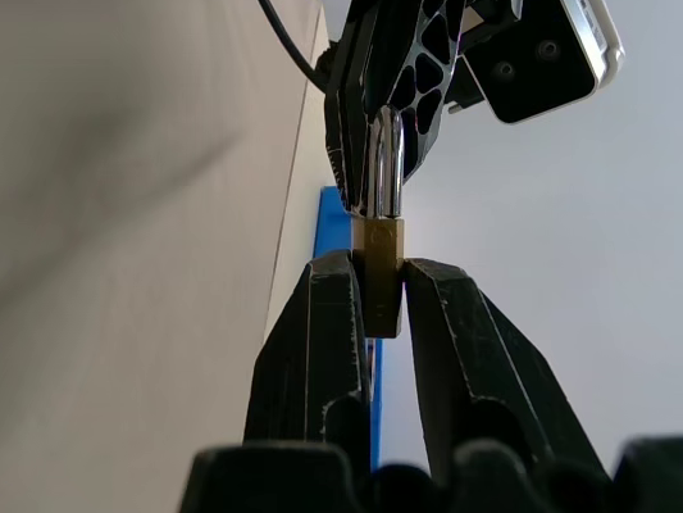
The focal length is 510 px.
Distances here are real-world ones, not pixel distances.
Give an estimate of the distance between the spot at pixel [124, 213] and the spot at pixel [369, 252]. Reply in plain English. Straight-line distance, the spot at pixel [124, 213] to the spot at pixel [369, 252]: 0.118 meters.
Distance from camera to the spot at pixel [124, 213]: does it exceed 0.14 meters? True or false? True.
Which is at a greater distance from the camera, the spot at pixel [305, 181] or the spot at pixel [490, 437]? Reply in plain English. Comparing how far the spot at pixel [305, 181] and the spot at pixel [490, 437] are from the camera, the farther is the spot at pixel [305, 181].
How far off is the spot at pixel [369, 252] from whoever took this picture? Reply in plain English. The spot at pixel [369, 252] appears at a camera distance of 0.104 meters.
